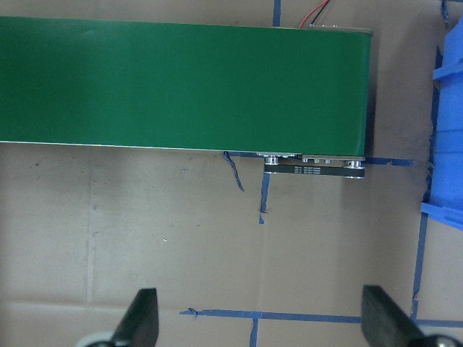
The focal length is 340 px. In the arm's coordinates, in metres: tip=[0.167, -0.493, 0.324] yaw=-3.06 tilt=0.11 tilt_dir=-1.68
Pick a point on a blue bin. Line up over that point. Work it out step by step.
Blue bin: pixel (444, 206)
Where the gripper would land: (237, 212)
Gap right in the picture: about 0.276 m
Gap up in the picture: about 0.008 m
Picture right, in the arm's axes = (cos(yaw), sin(yaw)) = (cos(-3.06), sin(-3.06)) = (-0.997, -0.082)
Picture up, in the arm's axes = (-sin(yaw), cos(yaw)) = (0.082, -0.997)
Move = gap right * picture right + gap up * picture up = 0.276 * (-0.997, -0.082) + 0.008 * (0.082, -0.997) = (-0.275, -0.031) m
Goal = tip + move = (0.167, -0.493) + (-0.275, -0.031) = (-0.108, -0.524) m
Length of the move = sqrt((-0.275)^2 + (-0.031)^2) = 0.277 m
Lined up before the move (within 0.02 m)? 0.277 >= 0.02, so no
